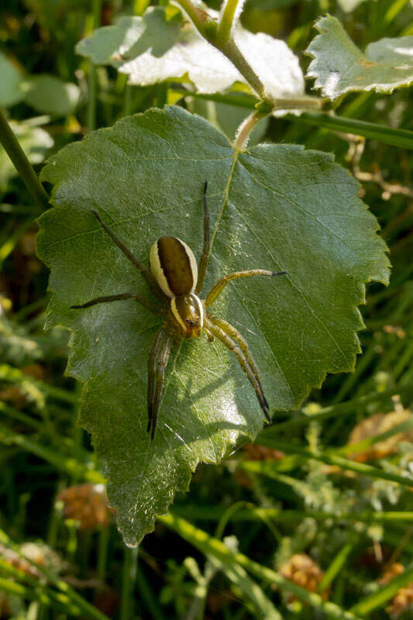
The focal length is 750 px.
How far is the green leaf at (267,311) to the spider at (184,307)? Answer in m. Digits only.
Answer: 0.012
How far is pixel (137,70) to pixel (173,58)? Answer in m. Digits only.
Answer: 0.007
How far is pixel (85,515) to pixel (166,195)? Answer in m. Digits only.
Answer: 0.067
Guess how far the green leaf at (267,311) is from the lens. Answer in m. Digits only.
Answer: 0.103
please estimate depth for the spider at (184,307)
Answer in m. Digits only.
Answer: 0.104
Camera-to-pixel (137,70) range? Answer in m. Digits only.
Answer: 0.118
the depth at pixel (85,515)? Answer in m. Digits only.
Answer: 0.139
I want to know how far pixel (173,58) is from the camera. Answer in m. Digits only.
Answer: 0.120
